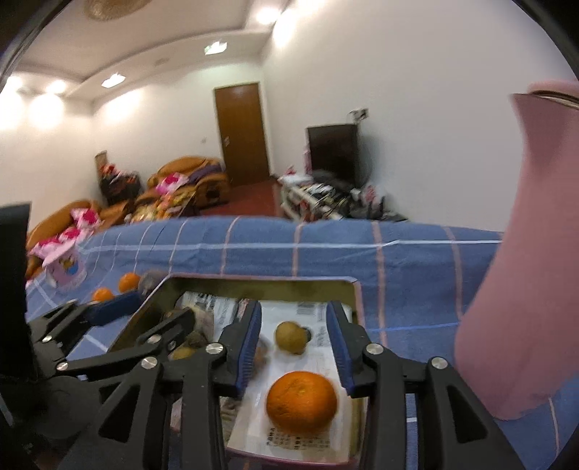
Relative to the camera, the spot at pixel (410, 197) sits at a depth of 111 centimetres.
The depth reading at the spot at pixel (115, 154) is 303 centimetres.
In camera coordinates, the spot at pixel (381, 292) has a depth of 21 centimetres.
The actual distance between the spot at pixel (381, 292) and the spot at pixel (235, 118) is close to 440 centimetres.
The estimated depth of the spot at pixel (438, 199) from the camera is 92 centimetres.
